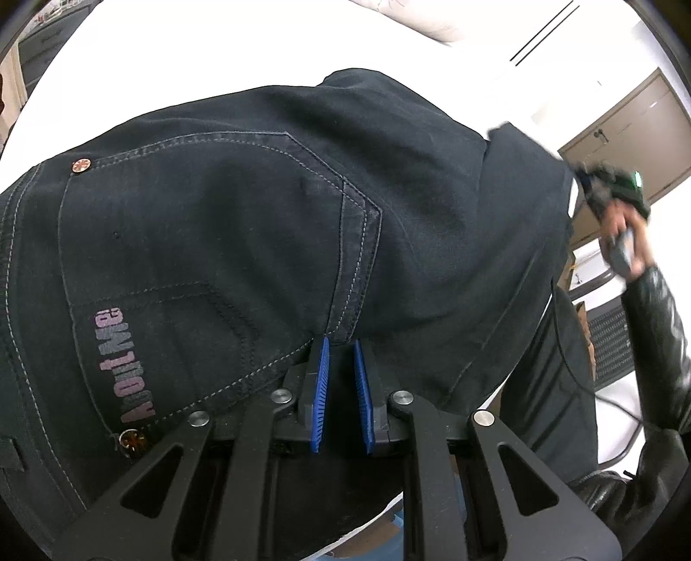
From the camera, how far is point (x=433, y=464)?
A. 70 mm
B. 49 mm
B
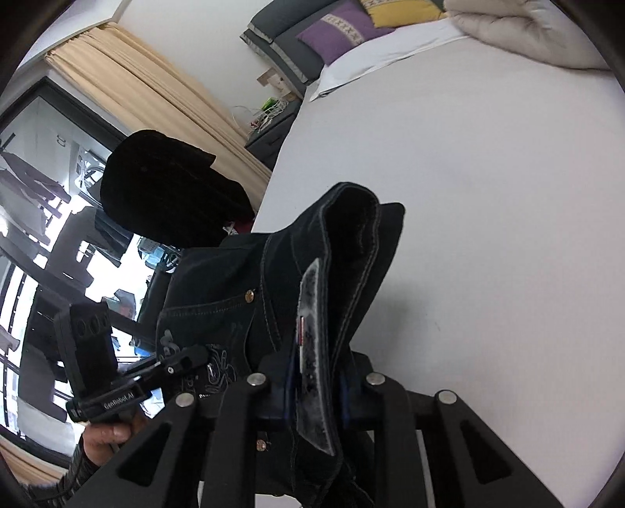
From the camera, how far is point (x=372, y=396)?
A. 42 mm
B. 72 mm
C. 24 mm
B
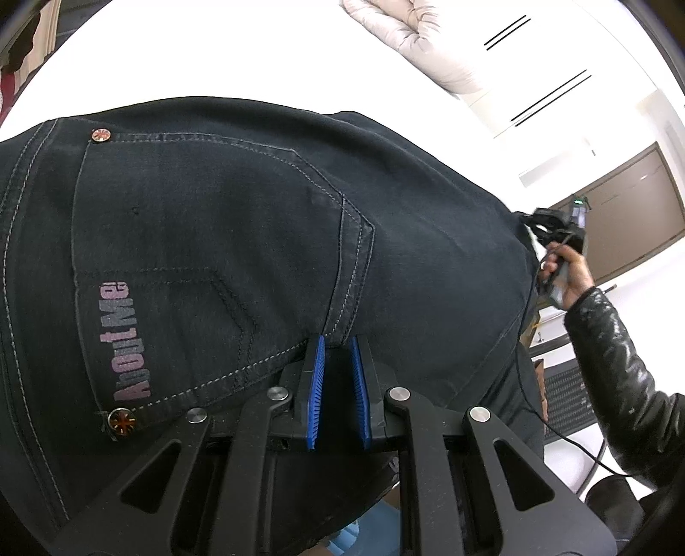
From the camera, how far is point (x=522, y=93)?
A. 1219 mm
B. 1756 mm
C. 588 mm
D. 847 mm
B
